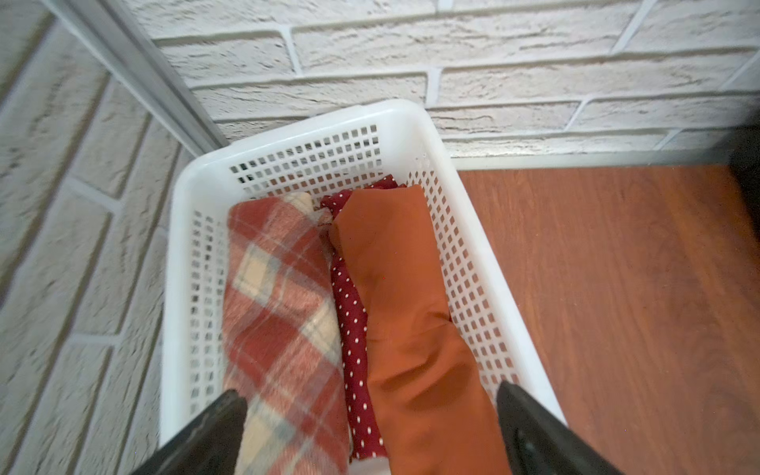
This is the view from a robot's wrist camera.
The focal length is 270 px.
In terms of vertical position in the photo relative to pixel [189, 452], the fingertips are further up.
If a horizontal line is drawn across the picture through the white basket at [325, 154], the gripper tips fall below it.
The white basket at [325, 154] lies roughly 0.262 meters from the fingertips.
